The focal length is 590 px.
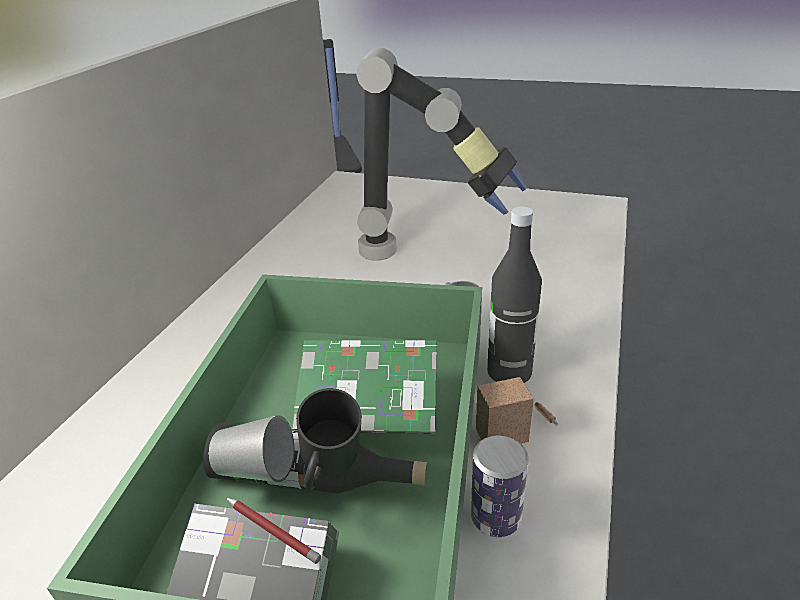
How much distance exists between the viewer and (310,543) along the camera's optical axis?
2.156 feet

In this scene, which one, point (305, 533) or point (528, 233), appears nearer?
point (305, 533)

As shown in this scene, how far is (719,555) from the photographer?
138.3cm

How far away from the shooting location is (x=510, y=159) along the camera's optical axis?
121.9cm

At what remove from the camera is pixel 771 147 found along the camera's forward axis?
3.459 m

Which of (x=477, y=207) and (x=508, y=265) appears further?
(x=477, y=207)

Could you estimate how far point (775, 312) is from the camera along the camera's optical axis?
84.48 inches

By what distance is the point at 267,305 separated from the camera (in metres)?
1.079

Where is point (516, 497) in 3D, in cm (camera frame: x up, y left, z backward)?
(-23.8, -14.0, -70.9)

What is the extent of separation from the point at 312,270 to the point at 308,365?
474 millimetres

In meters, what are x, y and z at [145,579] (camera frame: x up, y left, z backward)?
(-0.342, 0.312, -0.721)

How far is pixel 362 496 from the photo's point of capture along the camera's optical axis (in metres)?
0.808

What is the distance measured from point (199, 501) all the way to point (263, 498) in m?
0.089

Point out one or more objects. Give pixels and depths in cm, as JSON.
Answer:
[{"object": "box", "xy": [504, 410], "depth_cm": 82.6}, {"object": "mug", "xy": [328, 428], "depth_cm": 79.1}]

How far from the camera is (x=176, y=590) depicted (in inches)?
25.42

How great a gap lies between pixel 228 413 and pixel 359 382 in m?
0.246

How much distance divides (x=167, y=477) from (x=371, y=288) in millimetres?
445

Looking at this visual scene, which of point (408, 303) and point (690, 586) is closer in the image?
point (408, 303)
